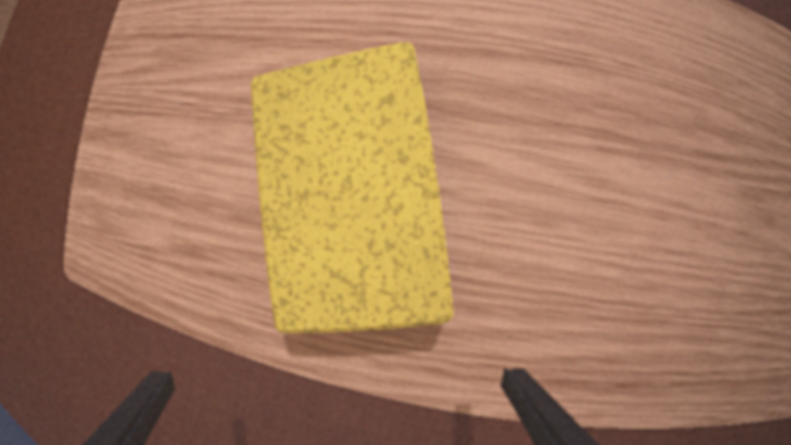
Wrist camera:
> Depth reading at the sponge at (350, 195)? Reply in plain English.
The sponge at (350, 195) lies at roughly 13.9cm from the camera.
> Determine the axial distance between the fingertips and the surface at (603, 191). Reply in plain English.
Along the tool axis, the surface at (603, 191) sits beyond the tool tip by 4.9cm.
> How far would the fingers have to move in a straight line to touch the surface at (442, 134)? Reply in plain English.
The surface at (442, 134) sits 11.1cm from the gripper's fingertips.
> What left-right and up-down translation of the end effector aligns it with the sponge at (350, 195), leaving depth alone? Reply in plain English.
Aligning the claw with the sponge at (350, 195) in the gripper's frame takes 0.5cm right and 4.8cm up.
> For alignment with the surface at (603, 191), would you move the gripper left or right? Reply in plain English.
The surface at (603, 191) lies to the gripper's right.
